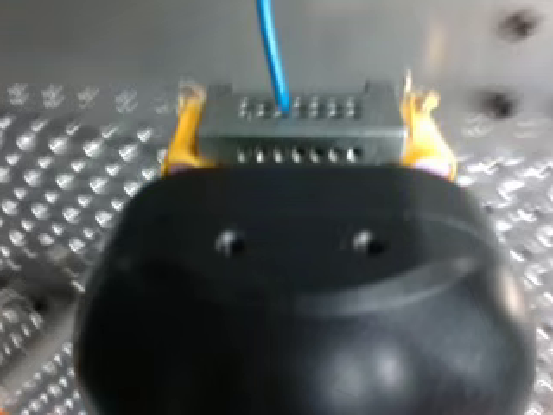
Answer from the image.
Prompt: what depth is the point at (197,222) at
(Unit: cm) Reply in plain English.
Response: The depth of the point at (197,222) is 8 cm.

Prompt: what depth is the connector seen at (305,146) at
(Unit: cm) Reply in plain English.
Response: The depth of the connector seen at (305,146) is 12 cm.

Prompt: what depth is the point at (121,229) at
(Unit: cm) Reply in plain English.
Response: The depth of the point at (121,229) is 8 cm.

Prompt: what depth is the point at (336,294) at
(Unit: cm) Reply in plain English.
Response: The depth of the point at (336,294) is 7 cm.

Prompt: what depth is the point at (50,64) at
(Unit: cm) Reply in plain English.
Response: The depth of the point at (50,64) is 25 cm.

